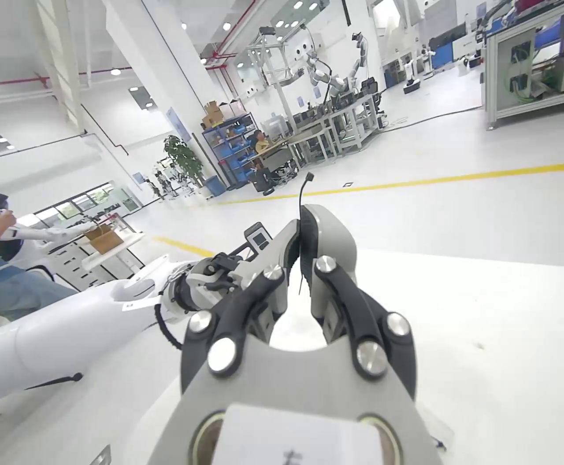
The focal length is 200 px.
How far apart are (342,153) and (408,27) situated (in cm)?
416.2

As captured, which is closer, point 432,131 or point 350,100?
point 432,131

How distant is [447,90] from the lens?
4.305 m

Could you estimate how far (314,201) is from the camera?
2.779m

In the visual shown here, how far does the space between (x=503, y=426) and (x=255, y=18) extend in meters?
7.934

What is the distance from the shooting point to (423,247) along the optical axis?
4.567ft

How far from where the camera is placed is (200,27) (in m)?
5.358

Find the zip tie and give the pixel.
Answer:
[309,177]

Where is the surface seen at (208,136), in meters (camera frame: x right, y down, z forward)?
(-2.293, -2.044, 4.930)

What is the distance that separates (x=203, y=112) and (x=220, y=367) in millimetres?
6091

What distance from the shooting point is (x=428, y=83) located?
17.027ft

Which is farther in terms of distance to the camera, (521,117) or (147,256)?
(147,256)

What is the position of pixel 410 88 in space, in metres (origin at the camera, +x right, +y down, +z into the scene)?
(3.004, -3.492, 5.303)

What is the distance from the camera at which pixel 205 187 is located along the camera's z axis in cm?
553.3

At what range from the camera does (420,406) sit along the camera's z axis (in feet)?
0.853

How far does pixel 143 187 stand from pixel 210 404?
25.609ft

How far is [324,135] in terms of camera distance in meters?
3.954
